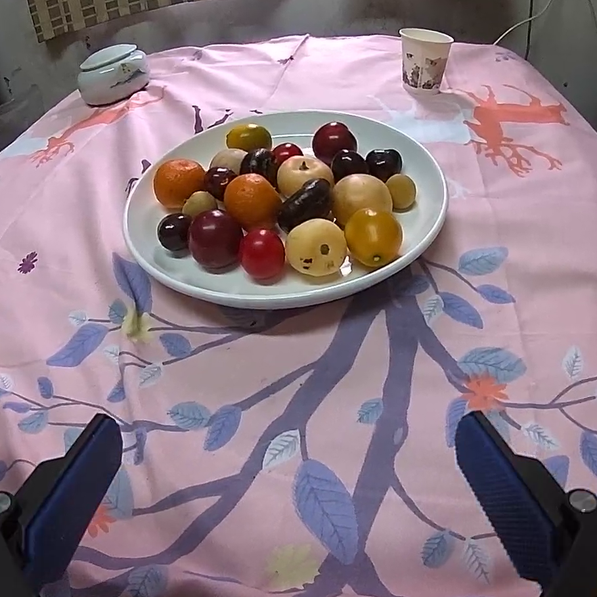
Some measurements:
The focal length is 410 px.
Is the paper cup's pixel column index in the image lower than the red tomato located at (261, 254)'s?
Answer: No.
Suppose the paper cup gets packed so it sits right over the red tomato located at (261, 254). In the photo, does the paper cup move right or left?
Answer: Left.
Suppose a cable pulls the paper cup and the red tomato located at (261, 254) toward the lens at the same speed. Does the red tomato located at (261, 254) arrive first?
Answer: Yes.
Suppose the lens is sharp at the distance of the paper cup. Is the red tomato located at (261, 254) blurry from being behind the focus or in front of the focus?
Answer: In front of the focus.
